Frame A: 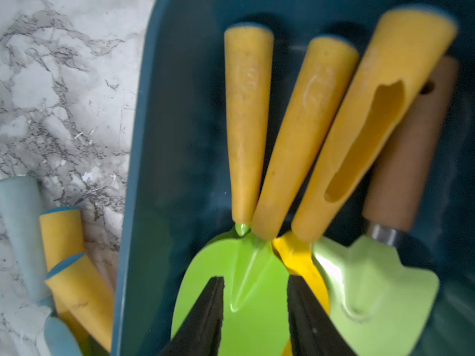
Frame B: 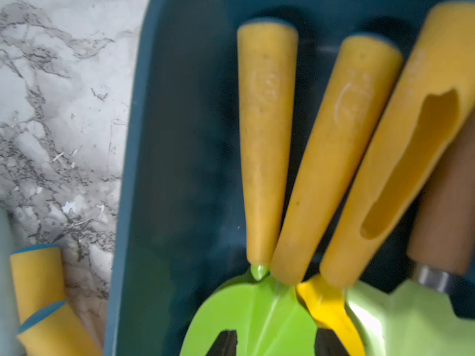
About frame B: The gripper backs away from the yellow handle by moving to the left.
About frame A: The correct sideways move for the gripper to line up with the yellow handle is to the right.
